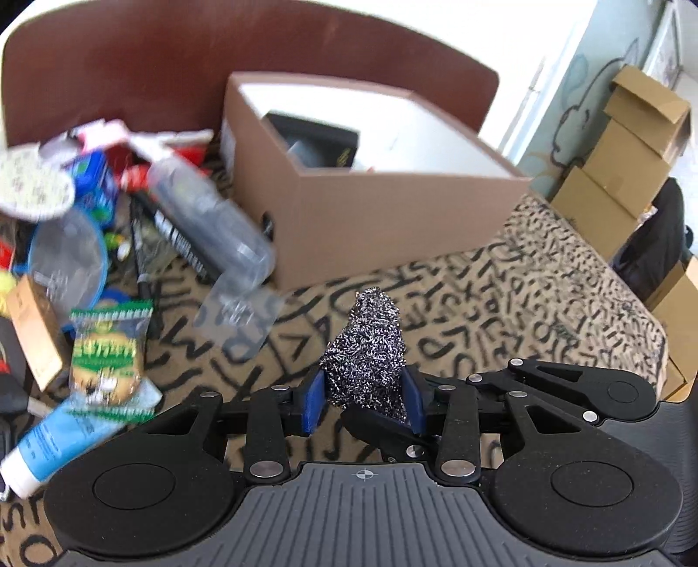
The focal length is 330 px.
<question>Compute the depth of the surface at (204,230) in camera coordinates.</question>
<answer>The depth is 25 cm.</answer>
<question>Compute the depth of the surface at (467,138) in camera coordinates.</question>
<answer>The depth is 41 cm.</answer>
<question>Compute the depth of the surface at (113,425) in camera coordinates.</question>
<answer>The depth is 15 cm.</answer>
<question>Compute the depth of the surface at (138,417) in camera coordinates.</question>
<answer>The depth is 15 cm.</answer>
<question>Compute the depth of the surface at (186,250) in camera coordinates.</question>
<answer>The depth is 25 cm.</answer>
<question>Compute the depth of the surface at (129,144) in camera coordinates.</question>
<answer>The depth is 24 cm.</answer>
